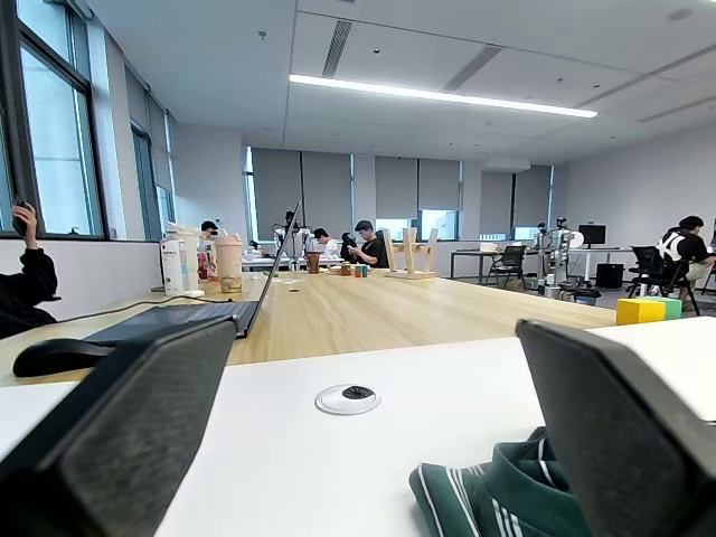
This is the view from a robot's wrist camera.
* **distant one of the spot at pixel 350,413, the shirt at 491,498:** The spot at pixel 350,413
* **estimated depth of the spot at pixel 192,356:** 7 cm
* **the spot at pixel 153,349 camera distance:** 6 cm
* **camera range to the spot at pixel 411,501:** 17 cm
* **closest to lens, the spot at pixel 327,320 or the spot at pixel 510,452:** The spot at pixel 510,452
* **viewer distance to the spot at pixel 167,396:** 6 cm
